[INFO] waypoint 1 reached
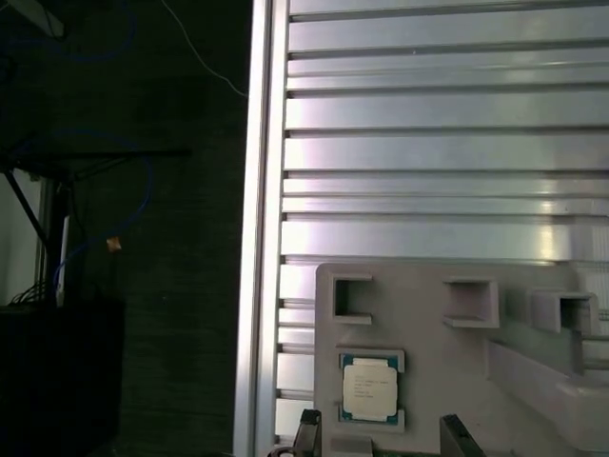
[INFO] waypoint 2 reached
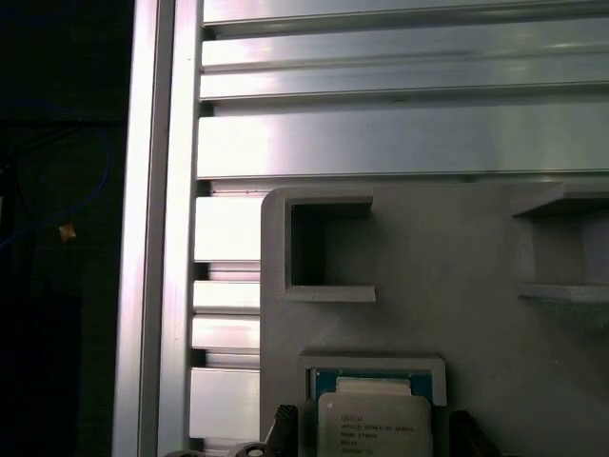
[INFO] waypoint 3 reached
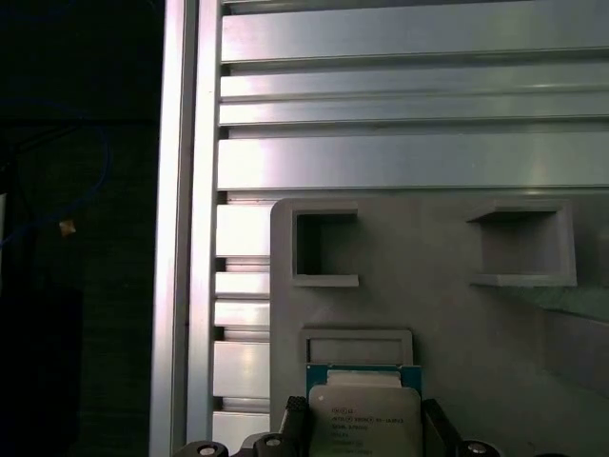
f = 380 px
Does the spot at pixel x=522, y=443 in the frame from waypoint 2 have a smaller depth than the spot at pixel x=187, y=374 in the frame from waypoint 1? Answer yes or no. yes
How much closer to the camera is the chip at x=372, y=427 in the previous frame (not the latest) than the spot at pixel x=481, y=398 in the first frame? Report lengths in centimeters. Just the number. 21.3
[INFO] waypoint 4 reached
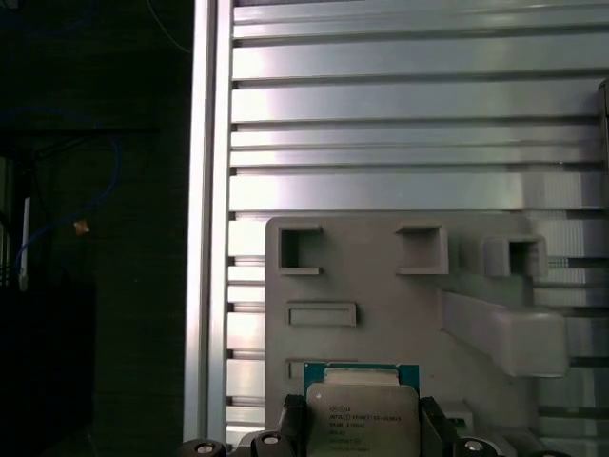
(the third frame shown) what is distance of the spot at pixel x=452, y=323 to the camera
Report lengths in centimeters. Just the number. 20.6
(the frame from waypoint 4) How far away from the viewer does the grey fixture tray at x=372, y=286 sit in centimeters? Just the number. 31.0
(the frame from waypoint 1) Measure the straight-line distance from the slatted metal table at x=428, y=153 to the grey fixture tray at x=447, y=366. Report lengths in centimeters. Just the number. 19.0
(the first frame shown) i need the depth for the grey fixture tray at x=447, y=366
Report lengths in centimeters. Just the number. 33.0
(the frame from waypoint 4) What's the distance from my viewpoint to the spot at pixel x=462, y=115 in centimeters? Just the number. 31.9
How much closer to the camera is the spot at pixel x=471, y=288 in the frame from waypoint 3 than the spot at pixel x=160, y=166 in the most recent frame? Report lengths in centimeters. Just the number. 97.9
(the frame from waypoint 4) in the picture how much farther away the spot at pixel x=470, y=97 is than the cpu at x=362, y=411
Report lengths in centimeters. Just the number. 19.3
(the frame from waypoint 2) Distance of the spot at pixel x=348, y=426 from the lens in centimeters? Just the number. 11.3
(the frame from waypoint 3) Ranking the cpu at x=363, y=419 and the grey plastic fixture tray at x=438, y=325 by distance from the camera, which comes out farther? grey plastic fixture tray
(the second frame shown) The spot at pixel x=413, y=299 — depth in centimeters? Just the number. 14.7
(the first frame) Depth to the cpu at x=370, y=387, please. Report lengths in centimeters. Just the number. 32.3
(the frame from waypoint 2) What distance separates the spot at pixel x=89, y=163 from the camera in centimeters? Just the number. 102.7
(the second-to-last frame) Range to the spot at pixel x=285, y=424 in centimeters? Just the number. 11.8
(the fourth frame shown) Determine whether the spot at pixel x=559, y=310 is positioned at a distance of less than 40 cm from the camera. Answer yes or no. yes
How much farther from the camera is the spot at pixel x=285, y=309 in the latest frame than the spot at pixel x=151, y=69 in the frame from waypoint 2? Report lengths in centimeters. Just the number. 13.1
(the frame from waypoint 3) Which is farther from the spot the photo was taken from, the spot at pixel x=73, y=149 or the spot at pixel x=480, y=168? spot at pixel x=73, y=149
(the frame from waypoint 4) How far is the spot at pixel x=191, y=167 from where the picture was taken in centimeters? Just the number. 33.5
